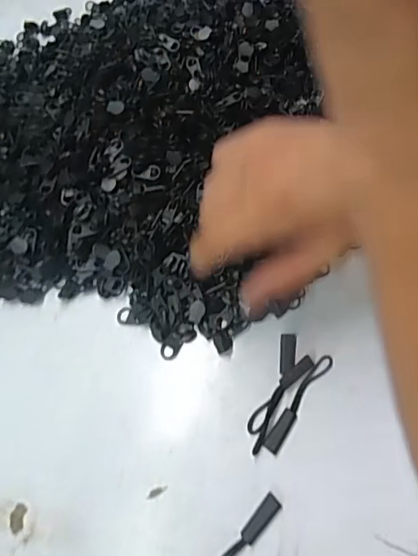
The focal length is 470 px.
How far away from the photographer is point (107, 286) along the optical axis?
1.173 ft

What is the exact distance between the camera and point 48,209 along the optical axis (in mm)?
368

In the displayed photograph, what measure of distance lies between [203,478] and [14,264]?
0.615 feet

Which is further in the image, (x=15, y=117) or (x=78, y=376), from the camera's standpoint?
(x=15, y=117)

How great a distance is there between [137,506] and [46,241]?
0.570ft

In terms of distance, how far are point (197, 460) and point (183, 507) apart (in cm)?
2.2

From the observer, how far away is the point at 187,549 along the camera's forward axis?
312 millimetres

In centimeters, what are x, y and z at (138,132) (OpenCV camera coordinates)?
(-5.3, -11.5, 35.4)

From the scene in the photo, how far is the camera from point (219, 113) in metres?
0.35

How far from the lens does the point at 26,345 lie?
362mm

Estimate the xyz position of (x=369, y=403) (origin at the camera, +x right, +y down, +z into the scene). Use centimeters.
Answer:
(10.2, 6.9, 31.2)

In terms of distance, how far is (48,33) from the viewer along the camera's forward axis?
0.45 m

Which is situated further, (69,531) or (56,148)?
(56,148)

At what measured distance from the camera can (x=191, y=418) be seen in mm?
333

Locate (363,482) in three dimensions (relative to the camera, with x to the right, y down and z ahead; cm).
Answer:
(9.2, 10.7, 30.4)

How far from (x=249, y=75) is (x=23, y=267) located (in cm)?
21.4

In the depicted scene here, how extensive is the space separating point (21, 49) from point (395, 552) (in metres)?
0.48

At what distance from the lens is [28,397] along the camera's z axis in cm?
35.3

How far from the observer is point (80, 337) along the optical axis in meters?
0.36

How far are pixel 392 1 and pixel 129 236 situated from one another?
10.41 inches
